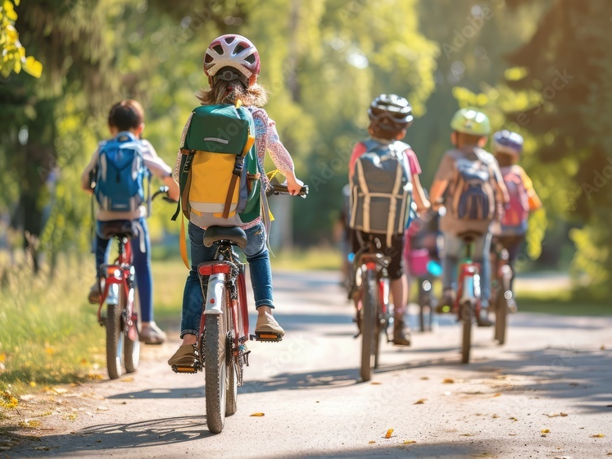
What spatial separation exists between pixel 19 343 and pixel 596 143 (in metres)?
23.7

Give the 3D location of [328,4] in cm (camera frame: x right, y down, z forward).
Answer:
(74, -727, 7331)

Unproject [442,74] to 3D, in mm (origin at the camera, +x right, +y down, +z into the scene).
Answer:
(4701, -5367, 78386)

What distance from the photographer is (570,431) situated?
12.3 meters

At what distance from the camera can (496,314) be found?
22129 millimetres

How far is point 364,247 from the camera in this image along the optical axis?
17.8 meters

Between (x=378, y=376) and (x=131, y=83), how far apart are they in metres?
15.5

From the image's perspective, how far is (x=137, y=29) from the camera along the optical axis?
45617mm

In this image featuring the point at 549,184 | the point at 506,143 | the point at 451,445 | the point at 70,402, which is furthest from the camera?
the point at 549,184

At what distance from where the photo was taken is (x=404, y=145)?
17877mm

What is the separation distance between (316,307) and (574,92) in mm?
9871

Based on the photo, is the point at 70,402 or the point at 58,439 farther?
the point at 70,402

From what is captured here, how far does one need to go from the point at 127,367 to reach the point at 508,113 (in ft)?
93.1

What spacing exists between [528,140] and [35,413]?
110ft

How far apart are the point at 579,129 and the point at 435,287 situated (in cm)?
1427

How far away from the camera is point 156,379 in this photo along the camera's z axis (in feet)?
56.5

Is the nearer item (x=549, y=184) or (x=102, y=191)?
(x=102, y=191)

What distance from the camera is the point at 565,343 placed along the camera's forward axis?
76.9 feet

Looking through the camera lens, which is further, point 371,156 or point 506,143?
point 506,143

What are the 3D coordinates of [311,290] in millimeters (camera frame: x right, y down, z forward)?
(118, 1259, 46750)

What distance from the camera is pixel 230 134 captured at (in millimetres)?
12366

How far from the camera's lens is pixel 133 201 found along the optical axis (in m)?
16.5

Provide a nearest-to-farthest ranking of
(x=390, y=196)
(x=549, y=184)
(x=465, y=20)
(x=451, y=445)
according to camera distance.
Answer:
(x=451, y=445)
(x=390, y=196)
(x=549, y=184)
(x=465, y=20)
